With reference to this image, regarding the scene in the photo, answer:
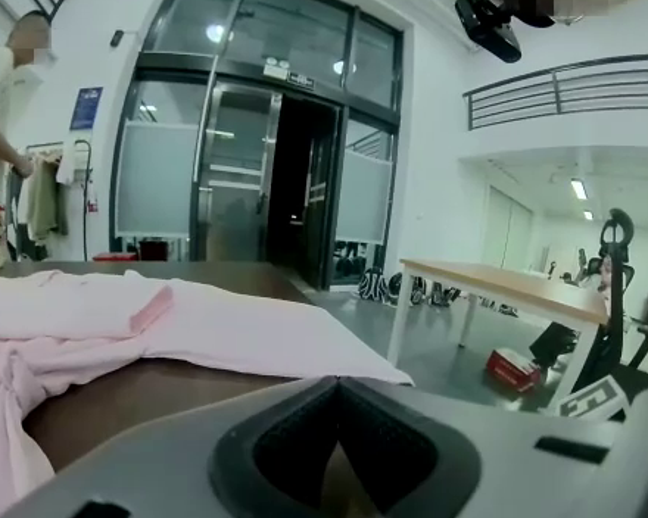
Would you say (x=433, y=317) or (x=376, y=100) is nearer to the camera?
(x=433, y=317)

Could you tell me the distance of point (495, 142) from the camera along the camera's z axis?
2.60m

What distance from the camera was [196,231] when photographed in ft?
7.28

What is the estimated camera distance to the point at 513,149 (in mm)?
2373

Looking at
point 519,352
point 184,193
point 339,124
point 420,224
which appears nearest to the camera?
point 519,352

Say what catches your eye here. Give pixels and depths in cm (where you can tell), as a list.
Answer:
- desk [152, 395]: 13.6 cm
- robe [77, 314]

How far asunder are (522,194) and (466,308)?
13.189 feet

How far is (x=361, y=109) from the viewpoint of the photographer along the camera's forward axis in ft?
8.73

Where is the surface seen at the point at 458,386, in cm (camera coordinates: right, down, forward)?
(85.5, 81.2, 116.2)

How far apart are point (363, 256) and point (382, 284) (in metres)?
0.68

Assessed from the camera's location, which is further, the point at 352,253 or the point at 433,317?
the point at 352,253

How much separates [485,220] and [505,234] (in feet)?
4.76

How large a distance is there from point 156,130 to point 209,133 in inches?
23.79

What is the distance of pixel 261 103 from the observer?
88.66 inches

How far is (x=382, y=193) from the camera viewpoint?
3.15m

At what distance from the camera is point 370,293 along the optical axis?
9.277 feet

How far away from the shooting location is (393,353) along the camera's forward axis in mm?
1278

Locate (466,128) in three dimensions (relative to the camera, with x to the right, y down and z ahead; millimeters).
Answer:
(2453, -2306, 3173)
